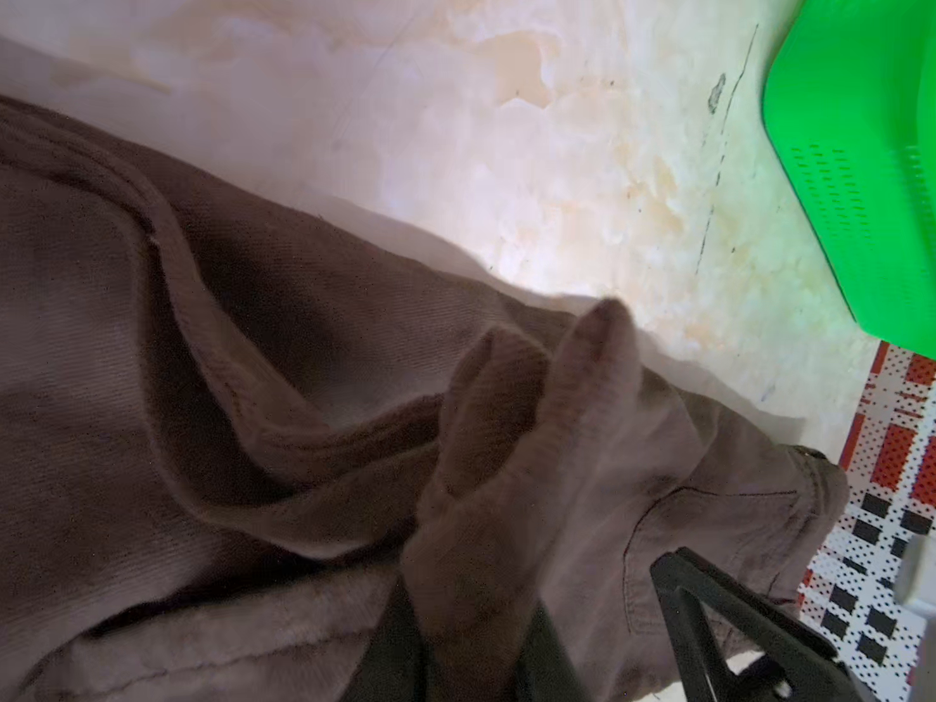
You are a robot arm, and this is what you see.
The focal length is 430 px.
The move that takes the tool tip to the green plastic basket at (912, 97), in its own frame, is 8.6 in to the right, 3.6 in up and 6.7 in forward.
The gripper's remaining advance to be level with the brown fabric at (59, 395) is 1.4 in.
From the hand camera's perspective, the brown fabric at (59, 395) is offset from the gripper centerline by 0.8 in up.
